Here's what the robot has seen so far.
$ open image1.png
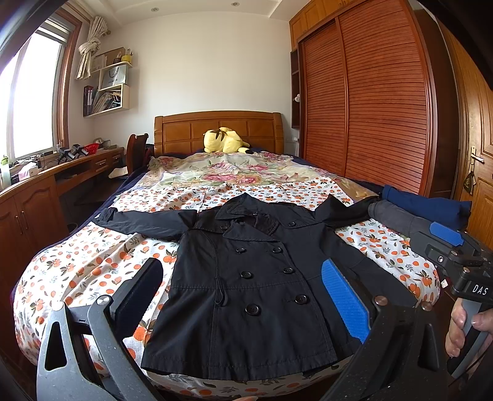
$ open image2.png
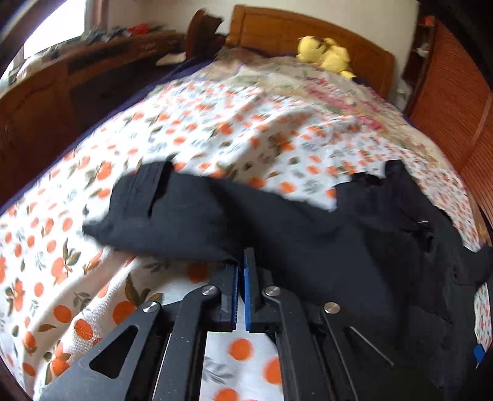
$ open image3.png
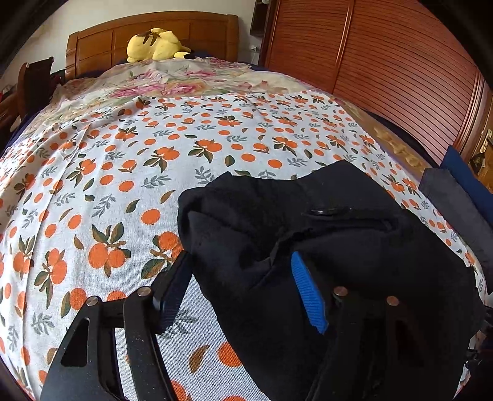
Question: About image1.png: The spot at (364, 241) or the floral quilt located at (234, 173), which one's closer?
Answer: The spot at (364, 241).

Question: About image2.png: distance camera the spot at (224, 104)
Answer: 39.1 cm.

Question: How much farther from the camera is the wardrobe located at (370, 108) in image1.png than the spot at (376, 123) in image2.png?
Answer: 30.6 cm.

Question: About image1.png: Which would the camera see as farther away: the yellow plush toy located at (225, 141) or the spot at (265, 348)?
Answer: The yellow plush toy located at (225, 141).

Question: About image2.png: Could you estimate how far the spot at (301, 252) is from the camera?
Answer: 16.3 cm.

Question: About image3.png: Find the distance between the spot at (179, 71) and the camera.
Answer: 82.3 cm.

